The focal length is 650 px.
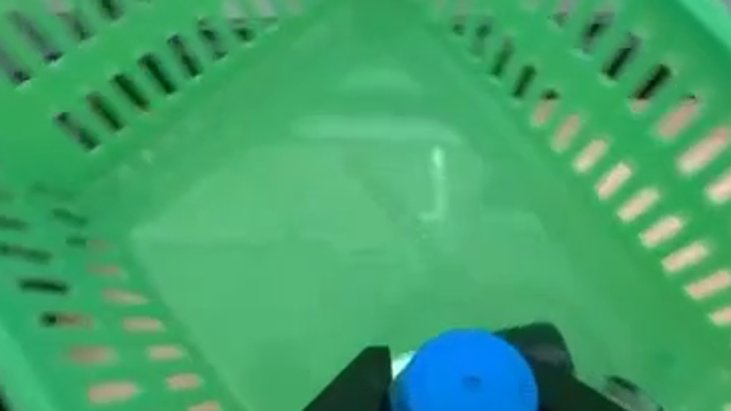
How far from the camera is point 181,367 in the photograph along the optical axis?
0.508 feet

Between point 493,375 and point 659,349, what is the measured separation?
8.8 centimetres

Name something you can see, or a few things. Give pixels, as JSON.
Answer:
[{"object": "tilted green basket", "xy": [333, 149]}]

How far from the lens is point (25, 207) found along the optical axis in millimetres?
155

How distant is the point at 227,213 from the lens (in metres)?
0.18

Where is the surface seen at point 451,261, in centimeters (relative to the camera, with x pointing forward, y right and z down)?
(16.7, 2.2, 1.5)

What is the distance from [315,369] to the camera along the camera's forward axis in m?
0.16

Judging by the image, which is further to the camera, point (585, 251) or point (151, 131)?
point (151, 131)

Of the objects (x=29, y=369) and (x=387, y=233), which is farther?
(x=387, y=233)

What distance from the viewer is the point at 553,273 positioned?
16.1cm

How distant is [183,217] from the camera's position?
0.588 ft

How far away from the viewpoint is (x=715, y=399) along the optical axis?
0.14 metres

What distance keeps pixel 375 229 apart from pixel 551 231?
1.81 inches

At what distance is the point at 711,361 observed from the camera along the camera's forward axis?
145 millimetres

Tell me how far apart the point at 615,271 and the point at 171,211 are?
11.8cm

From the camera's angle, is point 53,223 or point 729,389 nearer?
point 729,389

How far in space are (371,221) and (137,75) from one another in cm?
7.2

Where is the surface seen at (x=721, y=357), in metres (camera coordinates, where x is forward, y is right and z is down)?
(0.143, 0.082, 0.035)
